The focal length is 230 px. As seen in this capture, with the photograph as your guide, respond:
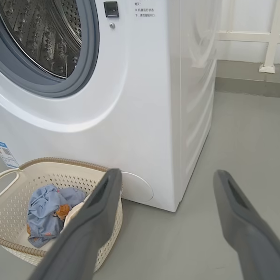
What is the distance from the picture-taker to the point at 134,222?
0.578 m

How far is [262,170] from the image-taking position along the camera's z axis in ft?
2.166

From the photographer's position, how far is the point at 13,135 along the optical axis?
65.4 cm

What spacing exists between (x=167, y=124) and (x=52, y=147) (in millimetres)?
332

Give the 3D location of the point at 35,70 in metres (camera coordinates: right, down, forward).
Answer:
(-0.239, -0.159, 0.562)

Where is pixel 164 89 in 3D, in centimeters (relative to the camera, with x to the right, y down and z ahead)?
(3.9, -7.9, 37.4)

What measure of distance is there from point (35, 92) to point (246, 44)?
0.958m

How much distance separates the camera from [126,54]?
377 mm

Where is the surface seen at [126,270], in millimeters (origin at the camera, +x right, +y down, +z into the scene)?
(-27, 270, 489)

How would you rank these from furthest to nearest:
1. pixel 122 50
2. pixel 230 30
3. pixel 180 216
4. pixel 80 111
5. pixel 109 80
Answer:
1. pixel 230 30
2. pixel 180 216
3. pixel 80 111
4. pixel 109 80
5. pixel 122 50

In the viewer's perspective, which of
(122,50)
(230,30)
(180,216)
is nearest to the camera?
(122,50)

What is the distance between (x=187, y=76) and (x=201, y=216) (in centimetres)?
33.7

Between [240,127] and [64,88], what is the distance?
633 millimetres

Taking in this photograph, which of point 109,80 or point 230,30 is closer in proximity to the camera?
point 109,80

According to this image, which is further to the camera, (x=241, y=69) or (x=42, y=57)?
(x=241, y=69)

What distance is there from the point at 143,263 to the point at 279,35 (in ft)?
3.279

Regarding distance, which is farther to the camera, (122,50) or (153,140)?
(153,140)

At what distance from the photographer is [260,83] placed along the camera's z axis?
0.983 metres

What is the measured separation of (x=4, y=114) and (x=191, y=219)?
52.8cm

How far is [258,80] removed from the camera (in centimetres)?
98.8

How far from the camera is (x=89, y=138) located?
0.527 metres

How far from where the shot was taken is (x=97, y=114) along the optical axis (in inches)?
19.32

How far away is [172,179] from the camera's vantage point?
493 millimetres
